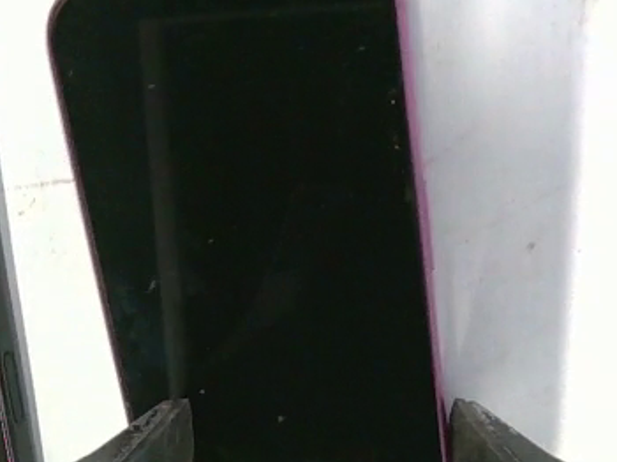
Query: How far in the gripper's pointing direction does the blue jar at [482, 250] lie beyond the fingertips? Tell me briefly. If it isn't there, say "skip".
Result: skip
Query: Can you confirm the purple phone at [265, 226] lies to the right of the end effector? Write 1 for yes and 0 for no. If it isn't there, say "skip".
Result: 0
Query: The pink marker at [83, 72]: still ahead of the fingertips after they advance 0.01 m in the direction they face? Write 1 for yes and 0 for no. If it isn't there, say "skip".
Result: skip
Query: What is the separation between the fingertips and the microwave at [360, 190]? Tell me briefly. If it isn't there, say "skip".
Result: skip
